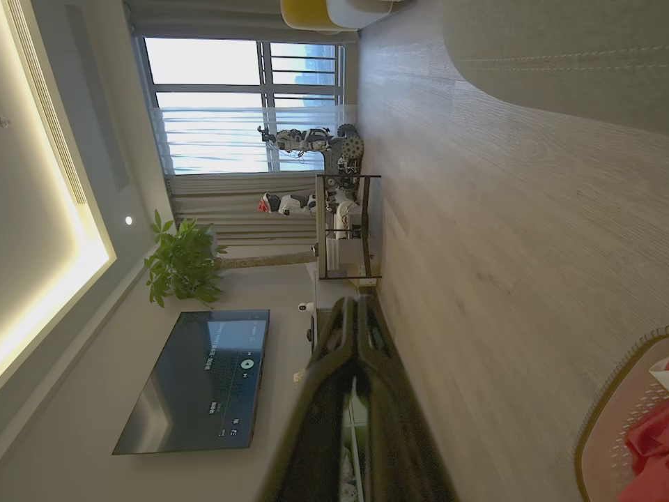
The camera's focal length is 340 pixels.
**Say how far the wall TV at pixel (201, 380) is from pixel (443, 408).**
1.872 meters

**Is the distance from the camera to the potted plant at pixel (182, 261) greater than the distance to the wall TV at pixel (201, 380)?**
yes

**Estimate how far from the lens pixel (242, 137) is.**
3.805 meters

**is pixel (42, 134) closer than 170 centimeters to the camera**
no

